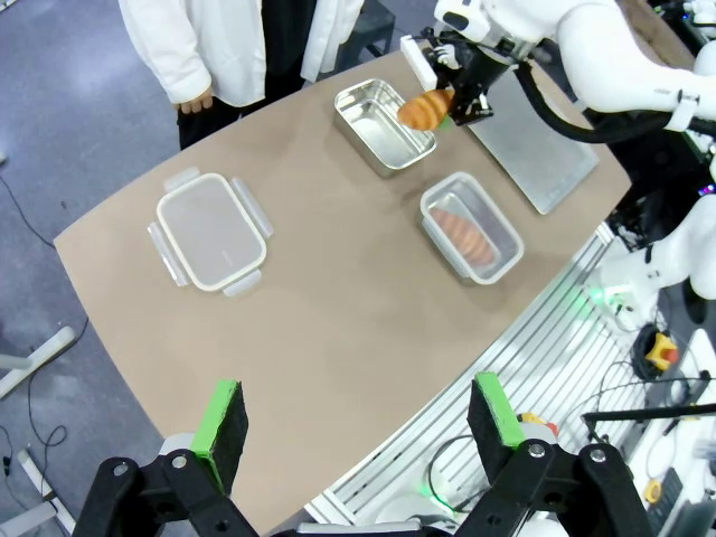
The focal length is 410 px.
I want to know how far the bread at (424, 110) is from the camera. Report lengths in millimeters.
~556 mm

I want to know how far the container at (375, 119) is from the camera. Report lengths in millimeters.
~755 mm

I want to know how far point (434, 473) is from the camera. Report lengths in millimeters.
~731 mm

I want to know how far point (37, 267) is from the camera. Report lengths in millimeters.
~1335 mm

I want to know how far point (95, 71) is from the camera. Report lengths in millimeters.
~1611 mm

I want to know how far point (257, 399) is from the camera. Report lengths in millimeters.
~578 mm

